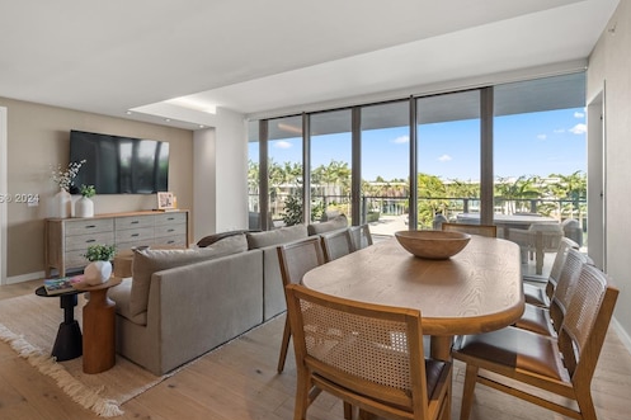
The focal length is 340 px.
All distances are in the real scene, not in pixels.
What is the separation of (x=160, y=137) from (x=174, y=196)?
1078 millimetres

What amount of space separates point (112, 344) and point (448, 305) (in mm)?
2083

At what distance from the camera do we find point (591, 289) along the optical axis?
1417 millimetres

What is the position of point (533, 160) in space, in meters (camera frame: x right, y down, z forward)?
(2.64, -0.62, 4.49)

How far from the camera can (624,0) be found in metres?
2.76

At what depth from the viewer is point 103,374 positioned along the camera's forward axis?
2.09m

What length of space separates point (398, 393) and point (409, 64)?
3.71m

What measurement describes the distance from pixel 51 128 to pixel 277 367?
14.9 ft

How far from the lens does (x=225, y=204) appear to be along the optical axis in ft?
20.5

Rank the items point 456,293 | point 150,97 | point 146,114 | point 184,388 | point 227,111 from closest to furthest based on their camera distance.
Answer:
point 456,293 → point 184,388 → point 150,97 → point 146,114 → point 227,111

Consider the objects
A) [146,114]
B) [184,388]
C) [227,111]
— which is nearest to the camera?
[184,388]

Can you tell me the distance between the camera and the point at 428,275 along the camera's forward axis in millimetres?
1707

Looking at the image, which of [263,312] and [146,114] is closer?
[263,312]

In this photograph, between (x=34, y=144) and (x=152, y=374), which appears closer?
(x=152, y=374)

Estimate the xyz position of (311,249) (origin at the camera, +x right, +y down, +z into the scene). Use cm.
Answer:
(-4, 25, 226)

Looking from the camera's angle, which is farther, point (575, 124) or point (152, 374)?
point (575, 124)

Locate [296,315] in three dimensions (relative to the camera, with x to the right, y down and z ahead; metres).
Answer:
(-0.07, 0.37, 1.21)

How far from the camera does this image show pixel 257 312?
289cm

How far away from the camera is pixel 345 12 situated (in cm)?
225

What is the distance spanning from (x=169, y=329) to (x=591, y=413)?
80.9 inches

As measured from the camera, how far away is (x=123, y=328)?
7.50 feet

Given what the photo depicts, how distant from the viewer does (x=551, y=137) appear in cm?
438

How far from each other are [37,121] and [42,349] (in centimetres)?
336
